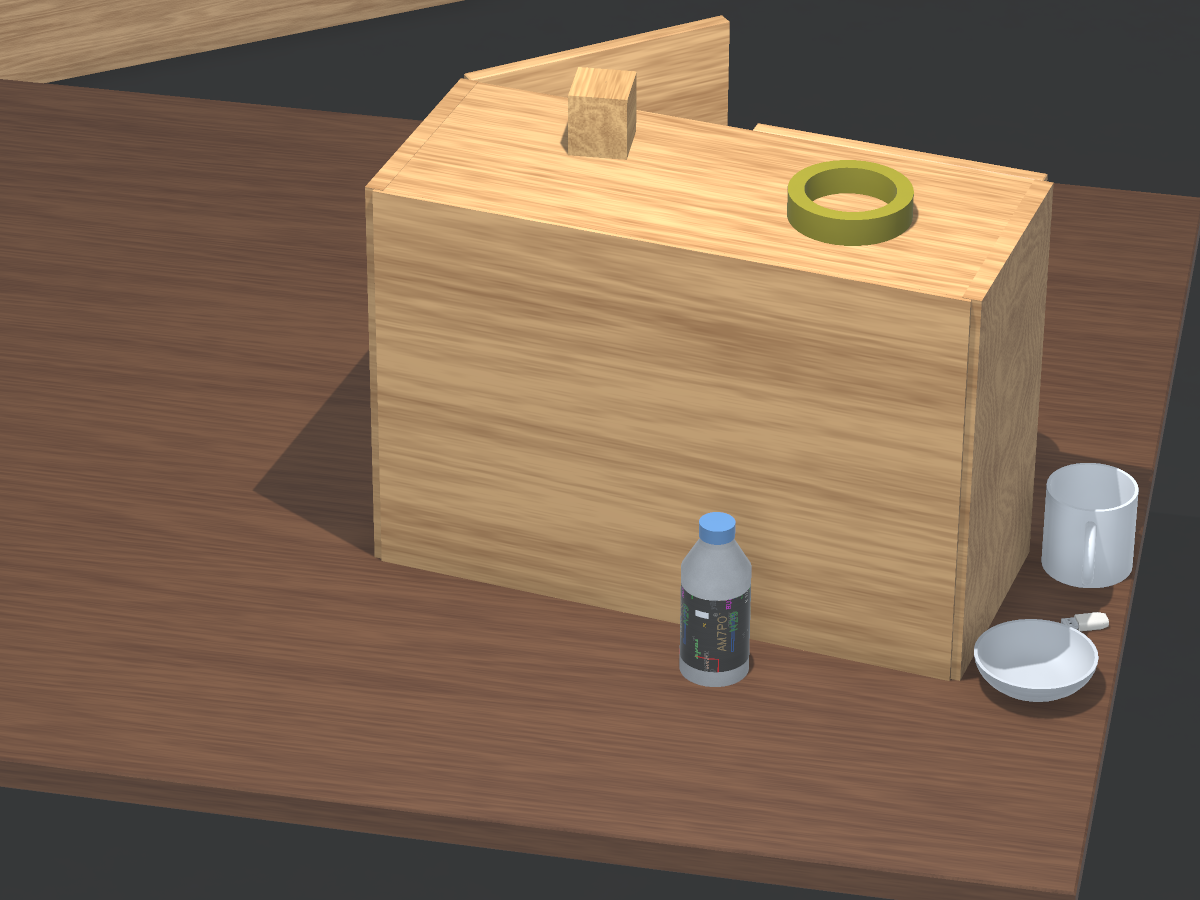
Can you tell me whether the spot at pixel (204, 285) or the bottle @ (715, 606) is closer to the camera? bottle @ (715, 606)
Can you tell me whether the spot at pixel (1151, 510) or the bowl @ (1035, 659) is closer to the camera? bowl @ (1035, 659)
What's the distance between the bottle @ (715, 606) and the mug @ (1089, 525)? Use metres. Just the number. 0.35
